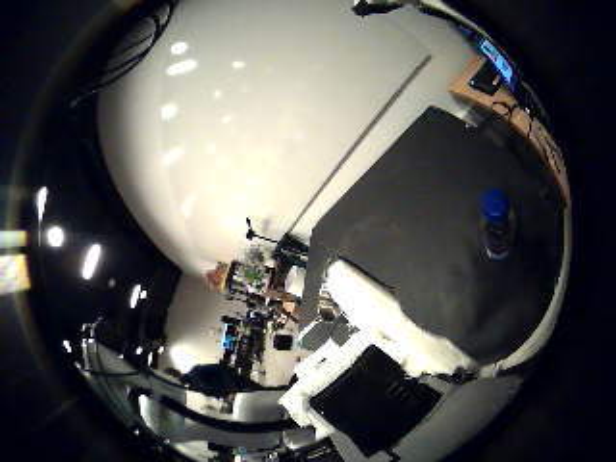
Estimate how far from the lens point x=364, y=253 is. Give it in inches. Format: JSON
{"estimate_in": 22.8}

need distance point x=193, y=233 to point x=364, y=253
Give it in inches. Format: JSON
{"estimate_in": 89.0}

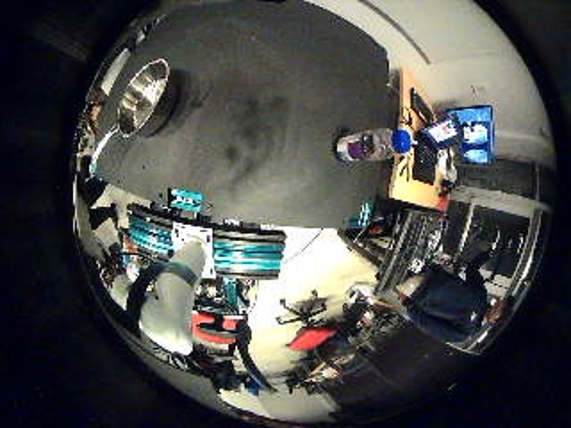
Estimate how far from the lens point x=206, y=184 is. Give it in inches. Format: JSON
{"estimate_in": 10.6}

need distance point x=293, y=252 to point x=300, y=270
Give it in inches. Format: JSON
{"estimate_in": 11.2}

